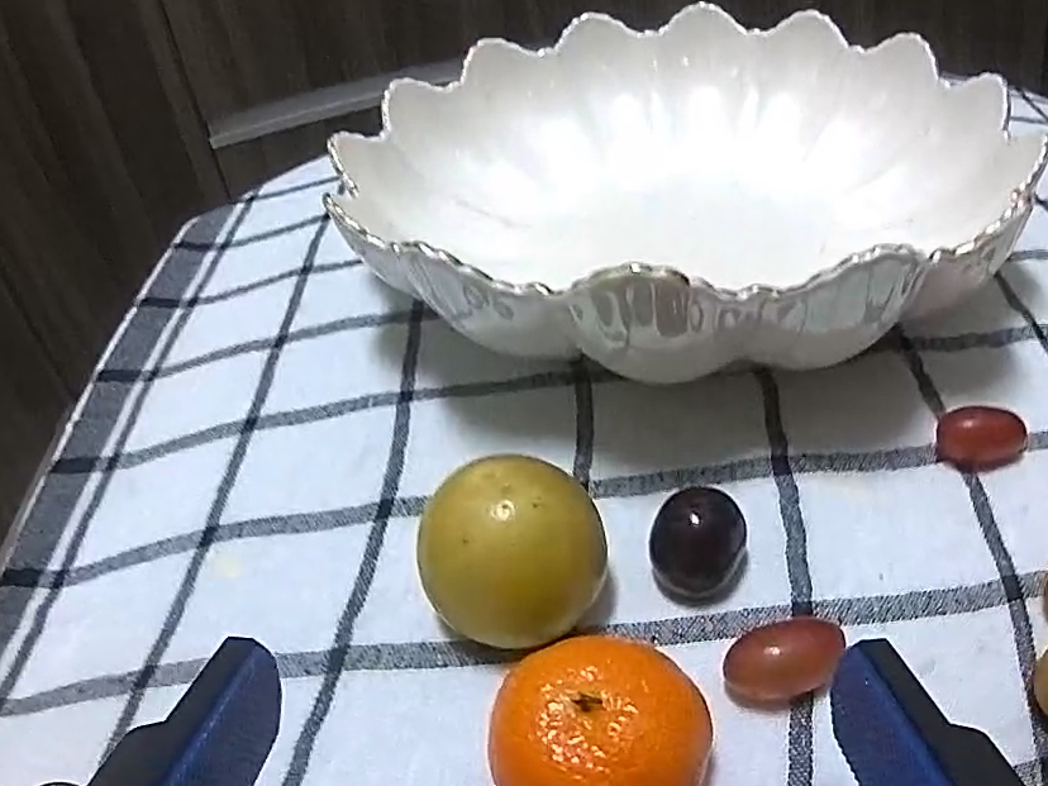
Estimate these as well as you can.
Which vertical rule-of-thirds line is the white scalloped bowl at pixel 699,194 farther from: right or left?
Left
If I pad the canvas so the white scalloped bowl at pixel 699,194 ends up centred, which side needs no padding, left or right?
Left
